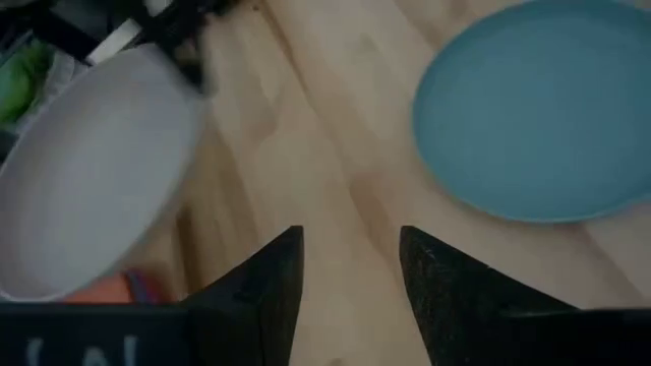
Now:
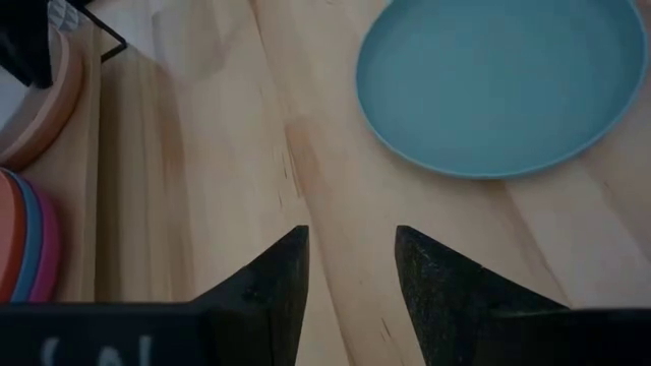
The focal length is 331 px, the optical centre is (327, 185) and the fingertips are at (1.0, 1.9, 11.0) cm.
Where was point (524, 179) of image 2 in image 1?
[602, 220]
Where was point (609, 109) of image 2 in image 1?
out of view
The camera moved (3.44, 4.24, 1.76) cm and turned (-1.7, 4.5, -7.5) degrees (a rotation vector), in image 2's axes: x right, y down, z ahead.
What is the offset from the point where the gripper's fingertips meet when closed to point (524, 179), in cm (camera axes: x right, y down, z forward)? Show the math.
In image 1: (602, 220)
Lens distortion: small
Corrected for the turn = (602, 220) rotated by (1.7, -4.5, 7.5) degrees = (554, 240)
Disparity in y = 240 - 179 = 61 px
Pixels from centre = 240 - 185 = 55 px
Depth = (focal length * move down - pixels from centre * move ahead) / disparity = (331 * 4.24 - 55 * 1.76) / 61 = (1403.44 - 96.8) / 61 = 1306.64 / 61 = 21.4 cm
Right of the camera = (x - centre x) * depth / focal length = (524 - 327) * 21.4 / 331 = 12.7 cm
Down from the camera = (y - centre y) * depth / focal length = (179 - 185) * 21.4 / 331 = -0.4 cm
Offset = (right, down, depth) - fingertips = (12.7, -0.4, 21.4) - (1.0, 1.9, 11.0) = (11.7, -2.3, 10.4) cm
If I closed now, would that point be between the fingertips? no
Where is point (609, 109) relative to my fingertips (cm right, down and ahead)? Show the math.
In image 1: out of view, so can't triangulate
Depth ≈ 20.6 cm
Right of the camera ≈ 17.8 cm
Down from the camera ≈ -4.9 cm
Offset = (right, down, depth) - fingertips = (17.8, -4.9, 20.6) - (1.0, 1.9, 11.0) = (16.8, -6.8, 9.6) cm
If I closed now, would that point be between the fingertips? no
